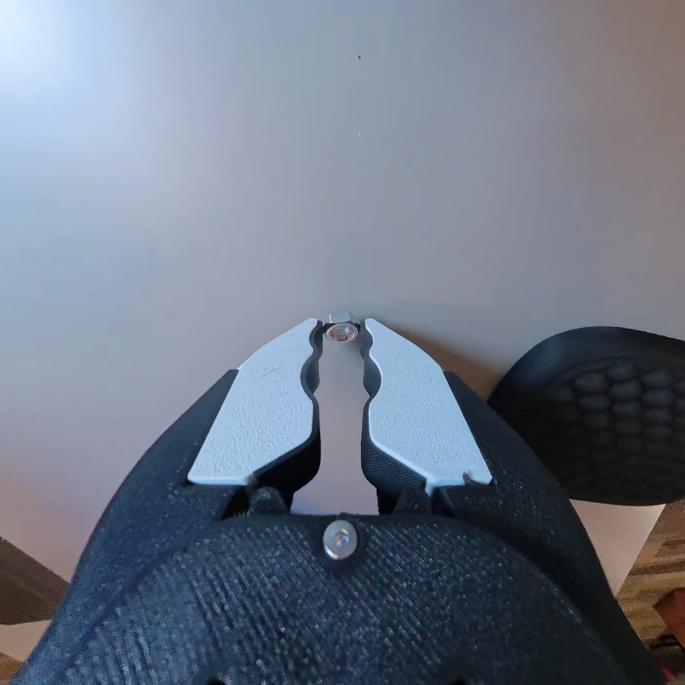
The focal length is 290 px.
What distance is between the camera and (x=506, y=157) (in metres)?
0.122

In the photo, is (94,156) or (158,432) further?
(158,432)

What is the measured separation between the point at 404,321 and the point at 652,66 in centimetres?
13.4

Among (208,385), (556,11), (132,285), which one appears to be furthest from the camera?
(208,385)

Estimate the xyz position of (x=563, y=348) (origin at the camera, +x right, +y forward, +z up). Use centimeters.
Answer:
(11.9, 15.5, -0.3)

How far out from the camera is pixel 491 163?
0.123 m

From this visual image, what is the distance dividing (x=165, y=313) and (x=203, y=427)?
10.4 centimetres

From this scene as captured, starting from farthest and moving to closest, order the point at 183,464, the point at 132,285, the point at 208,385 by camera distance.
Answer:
the point at 208,385 → the point at 132,285 → the point at 183,464

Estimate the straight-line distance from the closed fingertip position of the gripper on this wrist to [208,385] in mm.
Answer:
94

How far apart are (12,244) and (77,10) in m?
0.099

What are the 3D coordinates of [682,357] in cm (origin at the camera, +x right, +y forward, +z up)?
(18.0, 15.3, -0.8)

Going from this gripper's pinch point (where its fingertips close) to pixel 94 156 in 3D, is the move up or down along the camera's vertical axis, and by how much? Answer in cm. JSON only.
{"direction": "up", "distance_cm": 6.8}

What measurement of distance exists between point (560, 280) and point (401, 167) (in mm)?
101

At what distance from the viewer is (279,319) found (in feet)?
0.511

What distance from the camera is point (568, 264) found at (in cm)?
14.5

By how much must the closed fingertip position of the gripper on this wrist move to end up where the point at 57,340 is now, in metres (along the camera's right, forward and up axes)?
(-0.156, 0.013, -0.008)

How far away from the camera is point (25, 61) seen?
0.340ft

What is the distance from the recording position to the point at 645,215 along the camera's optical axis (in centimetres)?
13.4

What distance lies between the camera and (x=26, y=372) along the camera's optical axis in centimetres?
16.7

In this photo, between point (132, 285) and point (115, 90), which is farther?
point (132, 285)

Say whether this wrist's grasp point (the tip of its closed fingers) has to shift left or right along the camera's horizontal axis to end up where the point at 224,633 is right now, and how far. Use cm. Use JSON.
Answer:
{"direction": "left", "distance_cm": 1.6}

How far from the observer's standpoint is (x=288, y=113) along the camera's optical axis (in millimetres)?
113

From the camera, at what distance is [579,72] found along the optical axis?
0.109m

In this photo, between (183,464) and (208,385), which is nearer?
(183,464)

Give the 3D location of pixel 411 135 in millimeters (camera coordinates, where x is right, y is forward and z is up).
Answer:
(28, 117, 84)

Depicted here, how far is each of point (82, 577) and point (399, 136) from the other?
157mm

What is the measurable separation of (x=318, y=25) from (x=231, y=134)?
48mm
